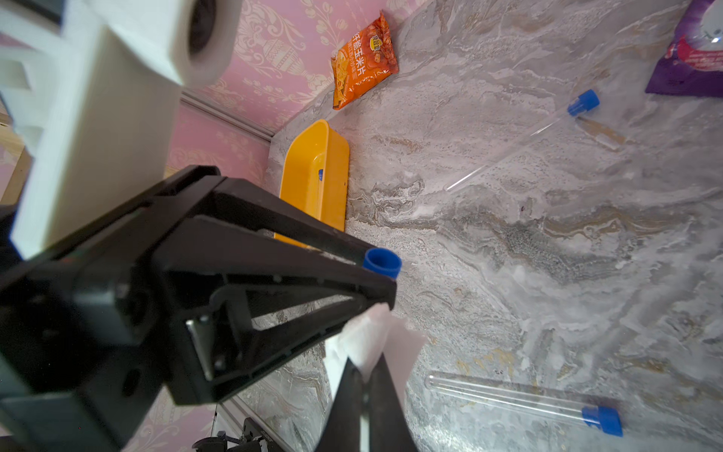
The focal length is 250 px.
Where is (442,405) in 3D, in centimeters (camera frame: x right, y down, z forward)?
(8.8, 18.6, 27.6)

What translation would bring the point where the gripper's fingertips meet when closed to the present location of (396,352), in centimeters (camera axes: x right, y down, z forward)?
(1.3, -0.5, 0.1)

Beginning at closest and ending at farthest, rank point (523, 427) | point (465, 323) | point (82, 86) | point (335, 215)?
1. point (82, 86)
2. point (523, 427)
3. point (465, 323)
4. point (335, 215)

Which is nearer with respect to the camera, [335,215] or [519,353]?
[519,353]

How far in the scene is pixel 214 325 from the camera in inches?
3.44

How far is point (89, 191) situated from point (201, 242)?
3.3 centimetres

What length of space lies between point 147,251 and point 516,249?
287mm

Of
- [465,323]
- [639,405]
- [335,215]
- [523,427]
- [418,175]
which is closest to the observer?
[639,405]

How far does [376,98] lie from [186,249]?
18.64 inches

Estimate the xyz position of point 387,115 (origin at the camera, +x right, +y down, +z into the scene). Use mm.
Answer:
(46, -175, 447)

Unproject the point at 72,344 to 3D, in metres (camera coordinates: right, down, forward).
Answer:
(-0.069, 0.027, 0.060)

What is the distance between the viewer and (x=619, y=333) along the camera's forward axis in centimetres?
19.4

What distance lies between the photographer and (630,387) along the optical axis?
0.185m

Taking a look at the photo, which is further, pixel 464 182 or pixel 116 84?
pixel 464 182

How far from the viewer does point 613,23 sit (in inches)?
9.40

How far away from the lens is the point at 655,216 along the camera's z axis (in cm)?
19.4

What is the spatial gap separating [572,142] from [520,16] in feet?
0.575

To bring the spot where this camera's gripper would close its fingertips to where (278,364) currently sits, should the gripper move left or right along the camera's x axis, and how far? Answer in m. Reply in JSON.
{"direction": "left", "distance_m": 0.034}

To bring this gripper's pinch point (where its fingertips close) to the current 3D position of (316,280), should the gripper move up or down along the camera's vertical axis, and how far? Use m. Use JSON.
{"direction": "up", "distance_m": 0.031}

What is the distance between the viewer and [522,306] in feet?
0.796

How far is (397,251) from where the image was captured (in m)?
0.367

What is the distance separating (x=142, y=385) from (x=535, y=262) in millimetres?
286

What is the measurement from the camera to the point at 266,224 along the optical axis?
0.109 m

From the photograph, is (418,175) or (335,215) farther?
(335,215)

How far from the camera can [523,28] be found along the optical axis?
0.302 meters

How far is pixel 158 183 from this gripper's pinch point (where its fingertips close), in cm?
10.8

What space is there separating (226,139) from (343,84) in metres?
0.504
